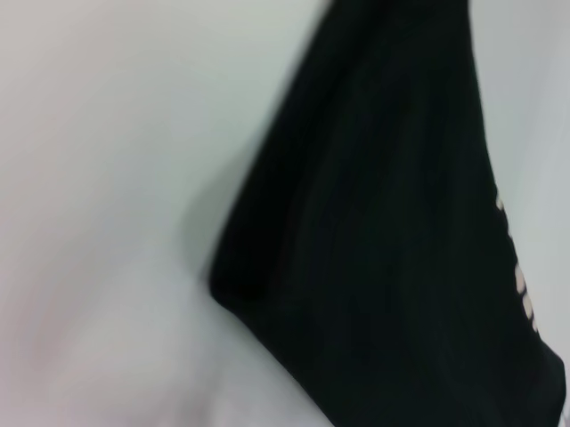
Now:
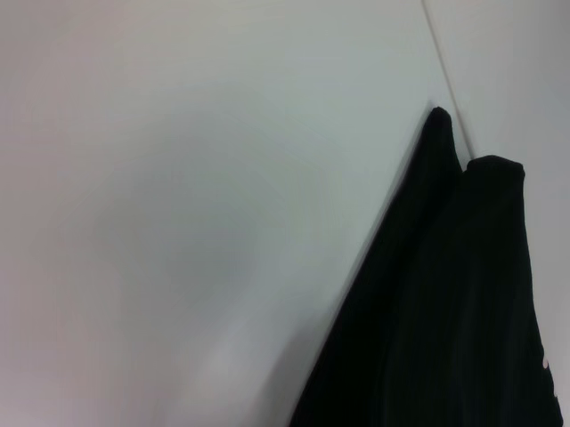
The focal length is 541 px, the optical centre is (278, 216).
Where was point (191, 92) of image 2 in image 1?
out of view
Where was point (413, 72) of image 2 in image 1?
out of view
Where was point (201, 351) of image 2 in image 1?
[96, 171]
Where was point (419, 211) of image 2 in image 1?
[355, 36]
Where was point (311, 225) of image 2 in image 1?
[224, 43]
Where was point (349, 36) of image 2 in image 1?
out of view
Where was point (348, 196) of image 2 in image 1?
[269, 13]
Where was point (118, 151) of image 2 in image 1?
out of view
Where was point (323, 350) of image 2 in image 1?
[249, 179]
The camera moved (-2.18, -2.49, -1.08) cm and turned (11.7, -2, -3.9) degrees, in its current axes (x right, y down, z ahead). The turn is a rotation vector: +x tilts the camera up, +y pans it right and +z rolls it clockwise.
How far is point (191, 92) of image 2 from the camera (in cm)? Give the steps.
Same point in image 1: out of view, so can't triangulate
Depth: about 16.1 cm
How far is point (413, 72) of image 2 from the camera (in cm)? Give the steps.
Same point in image 1: out of view, so can't triangulate
Depth: about 28.4 cm
